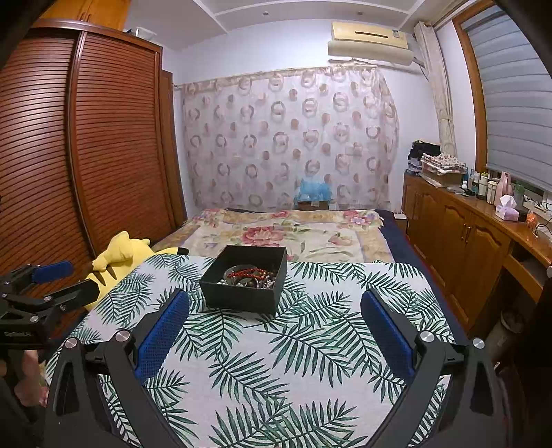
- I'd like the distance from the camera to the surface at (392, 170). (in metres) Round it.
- around 1.90 m
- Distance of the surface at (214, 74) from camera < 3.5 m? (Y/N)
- Y
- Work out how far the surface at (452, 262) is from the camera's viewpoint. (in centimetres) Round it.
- around 106 cm
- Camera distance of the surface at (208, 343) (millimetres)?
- around 278 mm
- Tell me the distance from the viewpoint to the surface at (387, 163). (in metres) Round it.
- around 1.86 m
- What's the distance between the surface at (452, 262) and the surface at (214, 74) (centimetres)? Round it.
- around 282 cm
